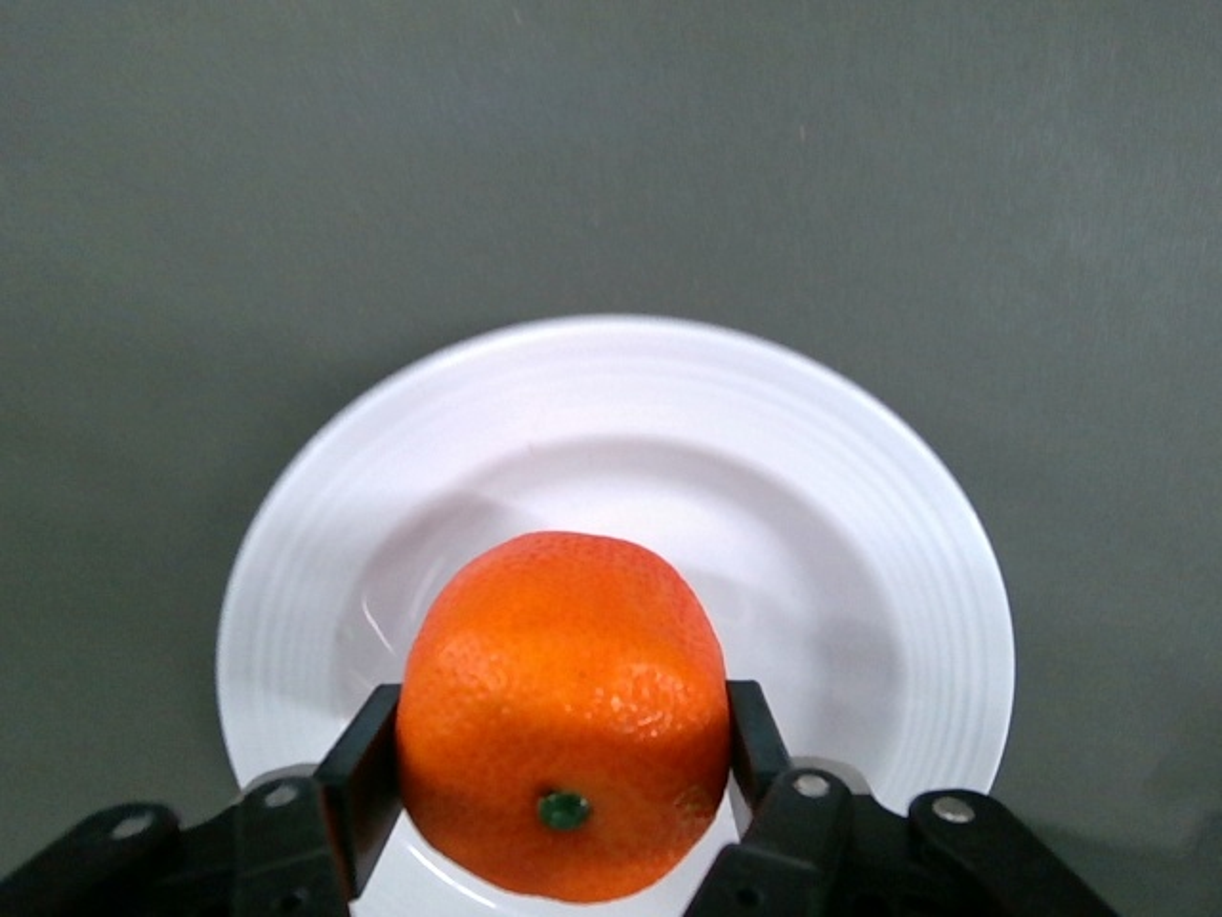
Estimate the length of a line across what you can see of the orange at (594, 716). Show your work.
True span ≈ 6.1 cm
Edge pixels: (398, 716), (728, 716)
Apparent span = 728 − 398 = 330 px
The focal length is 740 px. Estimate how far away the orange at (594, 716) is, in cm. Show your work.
Distance = focal length × true span ÷ apparent span = 740 × 6.1 ÷ 330 = 13.7 cm
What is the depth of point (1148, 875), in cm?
26.1
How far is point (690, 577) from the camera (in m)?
0.220
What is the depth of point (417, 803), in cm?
13.4
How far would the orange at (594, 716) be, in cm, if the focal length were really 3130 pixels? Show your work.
Distance = focal length × true span ÷ apparent span = 3130 × 6.1 ÷ 330 = 57.9 cm
